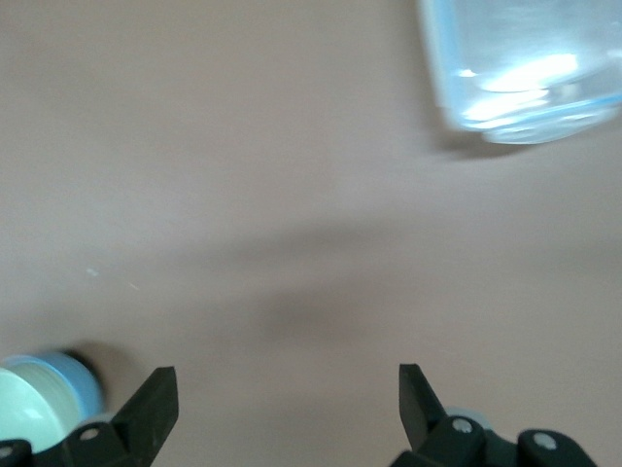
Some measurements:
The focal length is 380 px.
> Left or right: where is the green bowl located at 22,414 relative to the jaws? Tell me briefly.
Going by the photo, left.
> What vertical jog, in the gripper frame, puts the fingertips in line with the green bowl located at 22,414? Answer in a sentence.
Shift 16.2 cm down to line up.
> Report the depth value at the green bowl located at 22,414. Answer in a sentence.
The depth is 40.5 cm.
